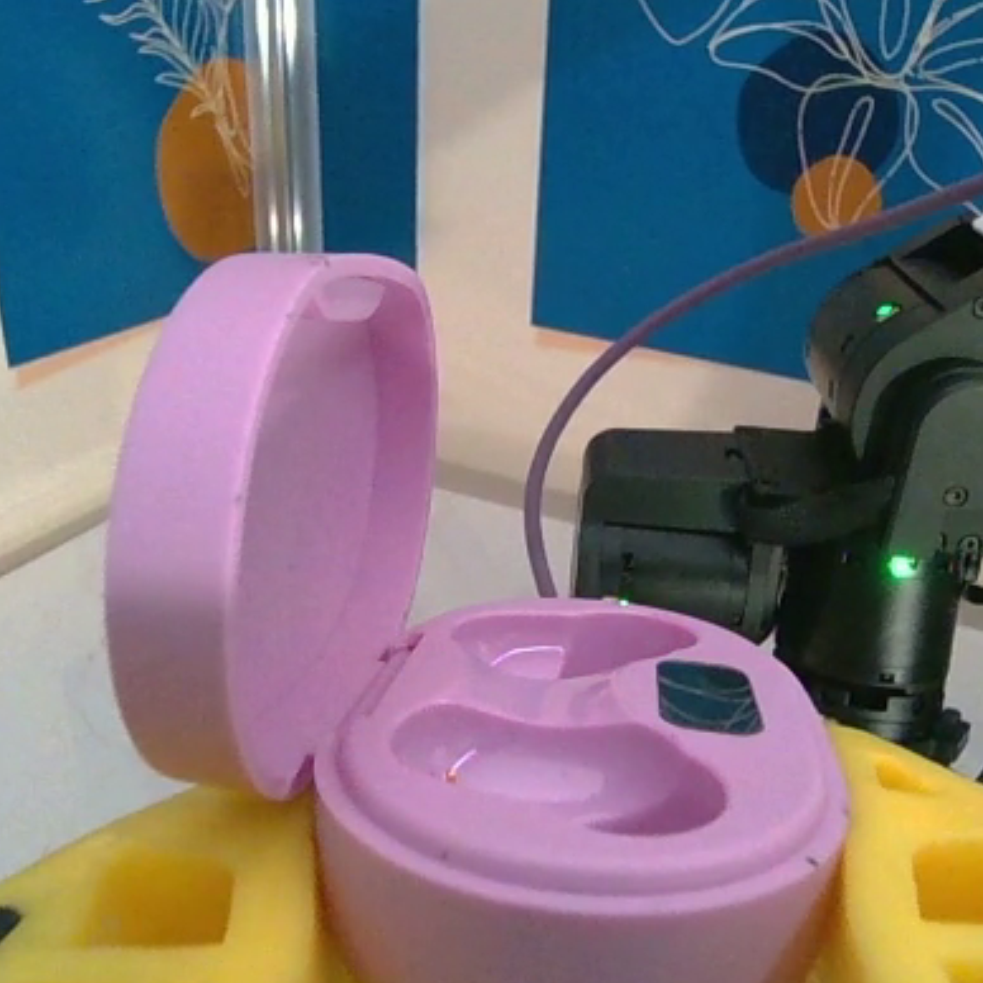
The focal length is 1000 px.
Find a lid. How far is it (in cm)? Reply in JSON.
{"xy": [272, 497], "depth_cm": 7.8}
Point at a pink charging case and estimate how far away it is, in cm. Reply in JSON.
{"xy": [525, 890], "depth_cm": 5.6}
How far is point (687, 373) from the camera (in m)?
0.771
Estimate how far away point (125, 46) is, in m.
0.691
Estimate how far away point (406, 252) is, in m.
0.838
